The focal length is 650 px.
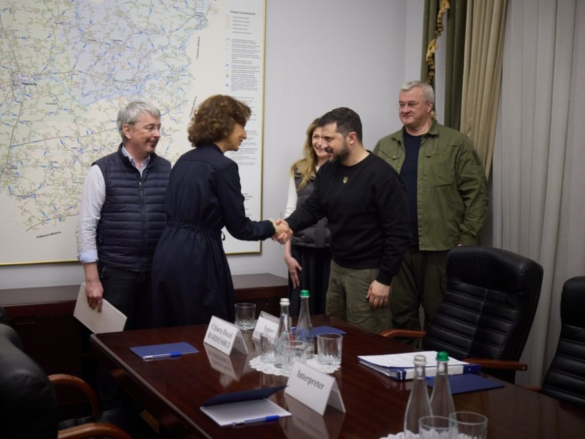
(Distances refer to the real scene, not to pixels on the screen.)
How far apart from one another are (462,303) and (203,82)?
2326 millimetres

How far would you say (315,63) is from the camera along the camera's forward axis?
15.5ft

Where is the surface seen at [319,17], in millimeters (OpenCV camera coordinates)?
(194, -1455, 4707)

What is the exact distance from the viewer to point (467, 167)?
395 cm

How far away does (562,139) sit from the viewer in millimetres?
3634

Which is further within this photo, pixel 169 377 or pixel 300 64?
pixel 300 64

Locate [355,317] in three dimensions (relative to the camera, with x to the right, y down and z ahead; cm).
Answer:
(32, 49, 332)

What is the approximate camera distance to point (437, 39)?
4.61 meters

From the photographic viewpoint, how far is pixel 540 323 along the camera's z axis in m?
3.74

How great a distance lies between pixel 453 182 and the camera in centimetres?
397

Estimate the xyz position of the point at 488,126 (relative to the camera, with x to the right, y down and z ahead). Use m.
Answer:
(1.23, -0.58, 4.11)

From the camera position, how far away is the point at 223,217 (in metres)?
3.08

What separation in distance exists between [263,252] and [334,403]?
9.57 feet

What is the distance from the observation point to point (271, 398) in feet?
5.94

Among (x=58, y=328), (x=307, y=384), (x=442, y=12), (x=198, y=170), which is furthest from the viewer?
(x=442, y=12)

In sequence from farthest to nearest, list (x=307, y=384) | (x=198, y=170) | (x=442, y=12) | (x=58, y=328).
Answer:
(x=442, y=12)
(x=58, y=328)
(x=198, y=170)
(x=307, y=384)

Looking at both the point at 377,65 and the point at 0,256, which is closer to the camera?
the point at 0,256

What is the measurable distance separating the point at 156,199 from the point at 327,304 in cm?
106

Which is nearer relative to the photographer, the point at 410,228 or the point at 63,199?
the point at 410,228

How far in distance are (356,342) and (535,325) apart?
1753mm

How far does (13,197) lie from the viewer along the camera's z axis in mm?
3802

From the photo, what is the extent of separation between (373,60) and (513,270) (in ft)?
8.94

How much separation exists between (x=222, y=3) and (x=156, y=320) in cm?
230
